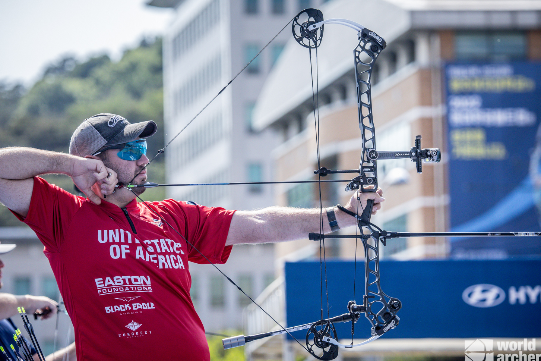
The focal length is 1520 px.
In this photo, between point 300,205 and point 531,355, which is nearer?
point 531,355

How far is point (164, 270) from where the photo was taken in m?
7.37

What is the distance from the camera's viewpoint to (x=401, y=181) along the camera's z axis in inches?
965

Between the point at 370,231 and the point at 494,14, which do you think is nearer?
the point at 370,231

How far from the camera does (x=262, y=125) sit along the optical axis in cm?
6524

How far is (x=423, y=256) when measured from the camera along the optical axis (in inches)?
1615

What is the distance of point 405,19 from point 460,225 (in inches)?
232

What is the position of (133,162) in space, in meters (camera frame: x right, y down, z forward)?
(-0.70, -0.09, 7.80)

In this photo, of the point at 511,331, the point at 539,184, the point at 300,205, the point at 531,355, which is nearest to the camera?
the point at 531,355

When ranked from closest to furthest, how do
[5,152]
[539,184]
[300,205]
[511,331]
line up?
[5,152] → [511,331] → [539,184] → [300,205]

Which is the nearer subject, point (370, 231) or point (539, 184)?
point (370, 231)

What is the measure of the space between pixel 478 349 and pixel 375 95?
3147 cm

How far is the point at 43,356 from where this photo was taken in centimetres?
882

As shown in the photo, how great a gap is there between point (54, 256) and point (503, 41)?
37551 millimetres

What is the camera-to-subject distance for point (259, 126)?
65.8 meters

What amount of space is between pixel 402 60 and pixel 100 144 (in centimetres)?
3802

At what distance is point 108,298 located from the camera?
23.3 feet

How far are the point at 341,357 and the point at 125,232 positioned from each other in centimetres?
1368

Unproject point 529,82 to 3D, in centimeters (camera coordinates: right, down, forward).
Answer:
(718, -272, 4232)

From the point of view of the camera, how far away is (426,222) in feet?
138

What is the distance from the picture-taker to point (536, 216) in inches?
1625

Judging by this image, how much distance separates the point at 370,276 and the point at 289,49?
43474mm

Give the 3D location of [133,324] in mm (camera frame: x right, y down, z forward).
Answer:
(-638, 669, 7076)
